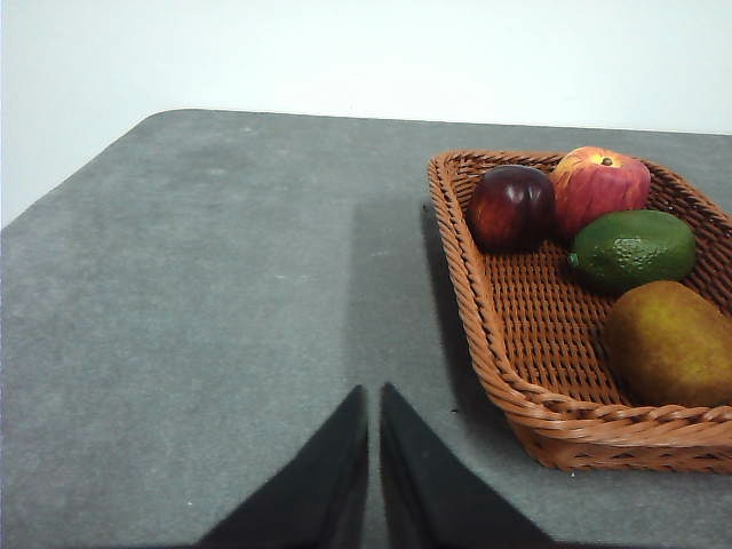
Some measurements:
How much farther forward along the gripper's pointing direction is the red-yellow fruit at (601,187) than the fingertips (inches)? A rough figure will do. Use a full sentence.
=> The forward offset of the red-yellow fruit at (601,187) from the gripper's fingertips along the tool axis is 10 in.
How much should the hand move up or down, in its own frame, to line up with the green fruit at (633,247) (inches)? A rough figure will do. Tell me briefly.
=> Shift 1 in down.
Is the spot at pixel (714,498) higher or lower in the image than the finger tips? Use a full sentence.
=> The spot at pixel (714,498) is lower in the image.
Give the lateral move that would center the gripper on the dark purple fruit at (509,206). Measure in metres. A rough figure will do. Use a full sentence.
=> With respect to the gripper tips, the lateral displacement of the dark purple fruit at (509,206) is 0.09 m right.
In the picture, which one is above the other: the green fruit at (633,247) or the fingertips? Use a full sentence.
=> In the picture, the green fruit at (633,247) is above the fingertips.
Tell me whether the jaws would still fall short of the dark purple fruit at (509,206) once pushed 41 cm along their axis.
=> no
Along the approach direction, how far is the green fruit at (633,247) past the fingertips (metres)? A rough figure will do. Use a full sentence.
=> The approach depth from the fingertips to the green fruit at (633,247) is about 0.20 m.
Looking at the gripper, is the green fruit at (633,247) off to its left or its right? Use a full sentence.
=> Aligning the TCP with the green fruit at (633,247) requires a shift to the right.
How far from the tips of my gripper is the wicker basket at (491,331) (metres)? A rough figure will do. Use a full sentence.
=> The distance separating the wicker basket at (491,331) from the fingertips is 0.12 m.
